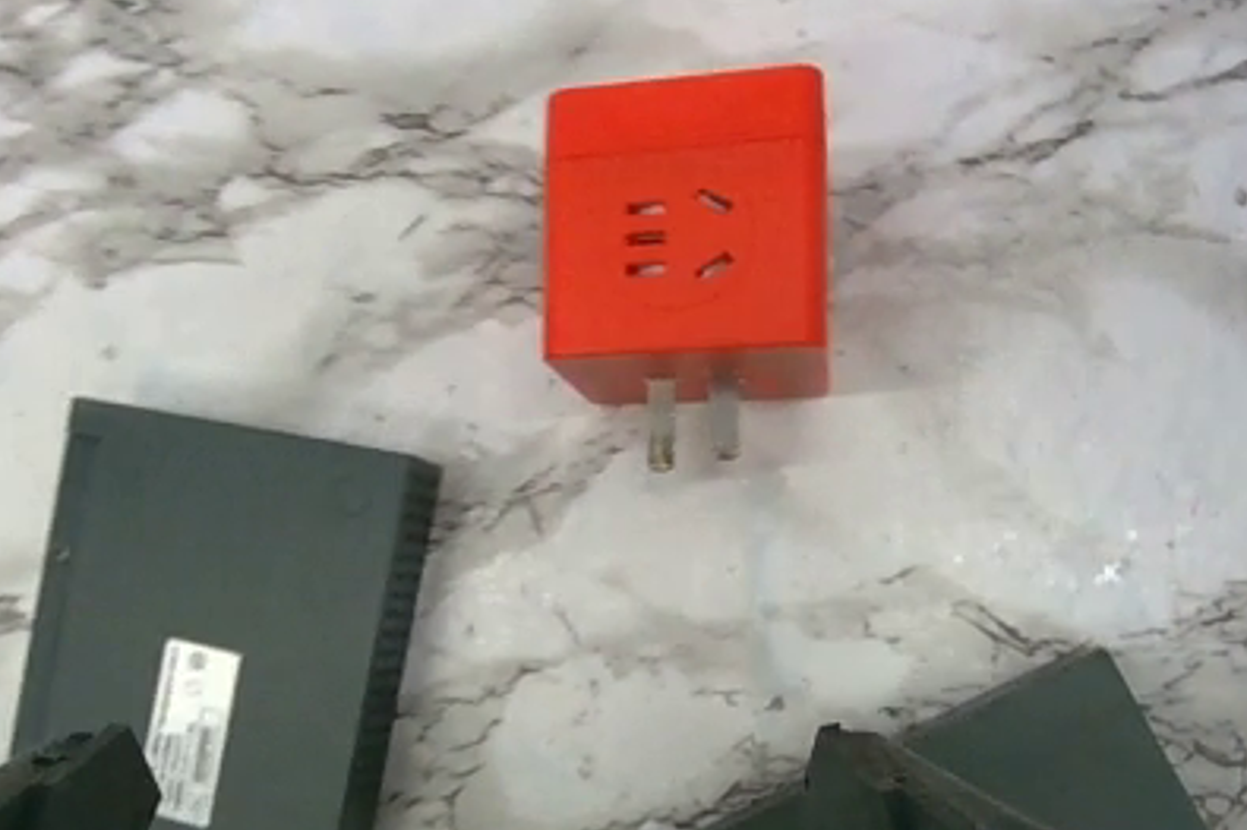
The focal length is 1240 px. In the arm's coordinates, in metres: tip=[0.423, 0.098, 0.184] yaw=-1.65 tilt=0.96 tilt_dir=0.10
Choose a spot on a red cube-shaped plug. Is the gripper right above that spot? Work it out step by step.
Red cube-shaped plug: at (683, 181)
Where the gripper would land: (663, 721)
Error right in the picture: about 0.016 m
Error up in the picture: about 0.114 m
Picture right, in the arm's axes = (cos(yaw), sin(yaw)) = (cos(-1.65), sin(-1.65)) = (-0.079, -0.997)
Picture up, in the arm's axes = (-sin(yaw), cos(yaw)) = (0.997, -0.079)
Move = error right * picture right + error up * picture up = 0.016 * (-0.079, -0.997) + 0.114 * (0.997, -0.079) = (0.112, -0.025) m
Goal = tip + move = (0.423, 0.098) + (0.112, -0.025) = (0.535, 0.073) m
Length of the move = sqrt(0.112^2 + (-0.025)^2) = 0.115 m
Lined up (within 0.02 m)? 0.115 >= 0.02, so no
